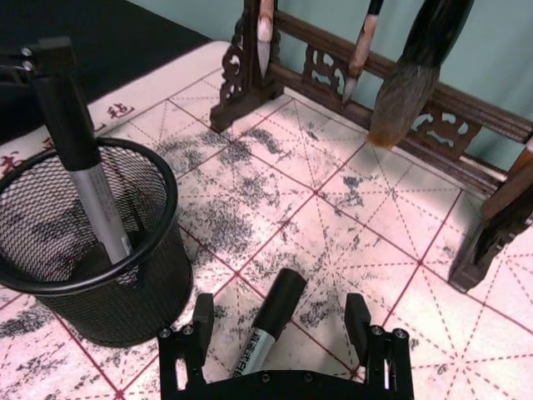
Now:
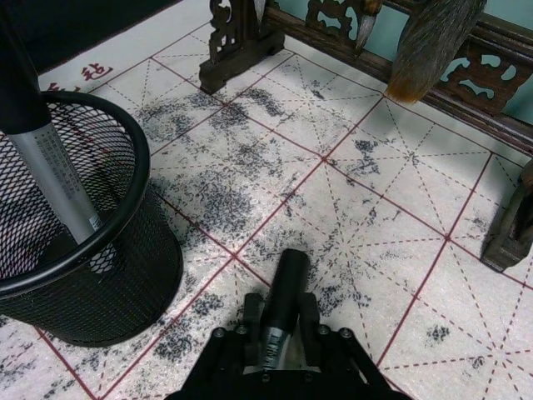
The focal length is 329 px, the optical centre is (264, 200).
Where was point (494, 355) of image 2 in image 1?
[456, 363]
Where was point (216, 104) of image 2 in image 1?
[224, 142]
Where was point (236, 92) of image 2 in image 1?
[241, 132]
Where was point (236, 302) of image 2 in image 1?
[237, 312]
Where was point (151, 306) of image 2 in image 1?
[166, 314]
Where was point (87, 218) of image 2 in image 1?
[119, 237]
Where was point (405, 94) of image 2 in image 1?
[382, 141]
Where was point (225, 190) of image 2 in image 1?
[230, 217]
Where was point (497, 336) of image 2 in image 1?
[459, 347]
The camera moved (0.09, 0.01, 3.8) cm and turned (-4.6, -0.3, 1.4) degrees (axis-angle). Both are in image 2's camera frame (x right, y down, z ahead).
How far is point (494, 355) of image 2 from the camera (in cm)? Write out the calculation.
Same point in image 1: (456, 363)
Lens distortion: small
With the camera's turn undone = (456, 363) rotated by (4.6, 0.3, -1.4) degrees = (455, 327)
Parallax in x = 455 - 494 = -39 px
Pixels from centre = 455 - 264 = 191 px
Depth = (focal length * move right - pixels from centre * move ahead) / parallax = (329 * 0.09 - 191 * 3.8) / (-39) = (29.61 - 725.8) / (-39) = -696.19 / (-39) = 17.9 cm
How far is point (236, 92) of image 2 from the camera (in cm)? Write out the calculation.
Same point in image 1: (241, 132)
Lens distortion: small
With the camera's turn undone = (241, 132) rotated by (4.6, 0.3, -1.4) degrees = (240, 105)
Parallax in y = 105 - 92 = 13 px
Pixels from centre = 105 - 200 = -95 px
Depth = (focal length * move down - pixels from centre * move ahead) / parallax = (329 * 0.01 - (-95) * 3.8) / 13 = (3.29 - (-361)) / 13 = 364.29 / 13 = 28.0 cm
